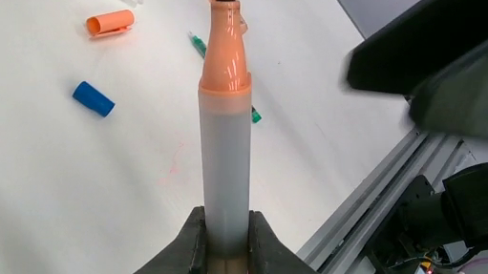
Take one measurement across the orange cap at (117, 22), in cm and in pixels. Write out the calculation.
Actual size ≈ 4.3 cm
Endpoints: (88, 28), (134, 19)
Size in pixels = sqrt((134 - 88)^2 + (28 - 19)^2) = 47 px
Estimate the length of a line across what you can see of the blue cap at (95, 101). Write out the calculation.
Actual size ≈ 3.0 cm
Endpoints: (77, 88), (109, 111)
Size in pixels = sqrt((109 - 77)^2 + (111 - 88)^2) = 39 px
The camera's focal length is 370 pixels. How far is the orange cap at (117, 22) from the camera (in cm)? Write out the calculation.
Depth = focal length * actual size / size in pixels = 370 * 4.3 / 47 = 33.9 cm
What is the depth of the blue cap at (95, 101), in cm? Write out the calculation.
Depth = focal length * actual size / size in pixels = 370 * 3.0 / 39 = 28.5 cm
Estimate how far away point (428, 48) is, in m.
0.127
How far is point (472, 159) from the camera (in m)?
0.693
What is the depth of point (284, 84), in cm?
46.7
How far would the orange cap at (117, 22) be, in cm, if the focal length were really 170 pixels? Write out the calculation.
Depth = focal length * actual size / size in pixels = 170 * 4.3 / 47 = 15.6 cm
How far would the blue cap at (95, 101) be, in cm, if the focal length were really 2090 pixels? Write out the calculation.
Depth = focal length * actual size / size in pixels = 2090 * 3.0 / 39 = 160.8 cm
